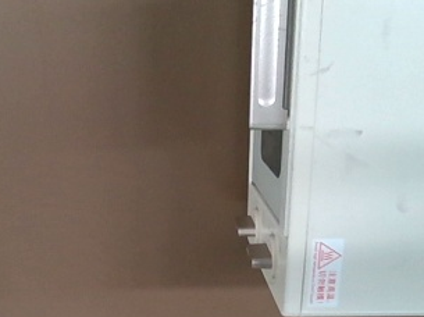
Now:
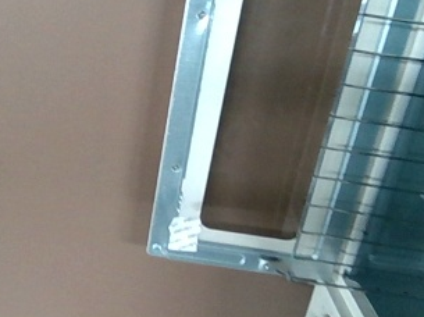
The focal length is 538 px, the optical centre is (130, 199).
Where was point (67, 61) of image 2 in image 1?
[9, 37]
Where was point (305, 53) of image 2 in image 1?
out of view
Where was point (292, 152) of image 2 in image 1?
[205, 81]
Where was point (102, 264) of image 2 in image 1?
[68, 210]
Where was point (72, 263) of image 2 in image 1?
[43, 213]
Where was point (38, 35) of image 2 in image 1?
out of view
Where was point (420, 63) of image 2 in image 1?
out of view
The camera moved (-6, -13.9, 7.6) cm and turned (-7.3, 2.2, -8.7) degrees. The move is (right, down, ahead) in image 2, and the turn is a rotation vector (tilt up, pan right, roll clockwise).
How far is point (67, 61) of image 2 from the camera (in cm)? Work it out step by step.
In image 1: (9, 37)
Lens distortion: small
Corrected for the turn = (9, 37) rotated by (7.3, -2.2, 8.7) degrees = (13, -62)
Disparity in y = -62 − 61 = -123 px
Pixels from centre = -62 − 199 = -261 px
Depth = (focal length × move down − pixels from centre × move ahead) ÷ disparity = (538 × (-13.9) − (-261) × 7.6) ÷ (-123) = (-7478.2 − (-1983.6)) ÷ (-123) = -5494.6 ÷ (-123) = 44.7 cm
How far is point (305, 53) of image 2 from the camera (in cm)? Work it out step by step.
In image 1: out of view, so can't triangulate
Estimated depth ≈ 43.0 cm
